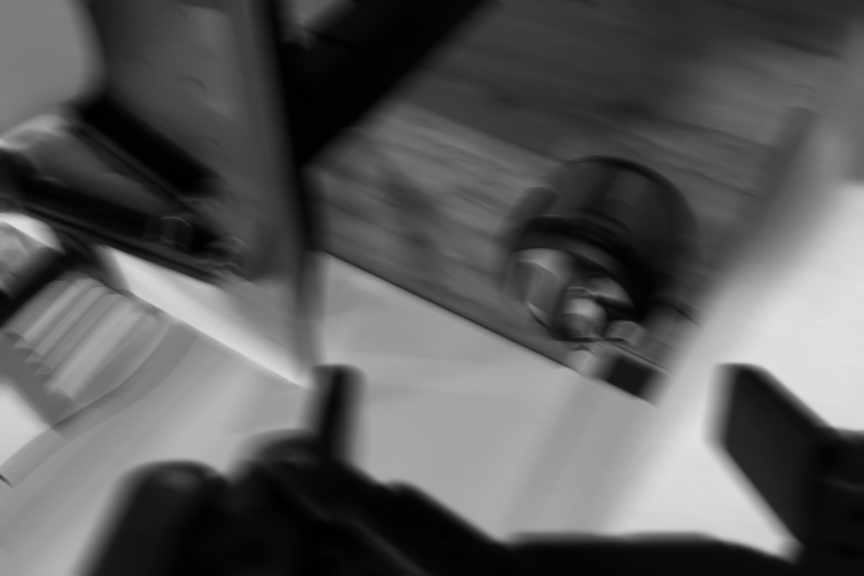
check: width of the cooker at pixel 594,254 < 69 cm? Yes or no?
yes
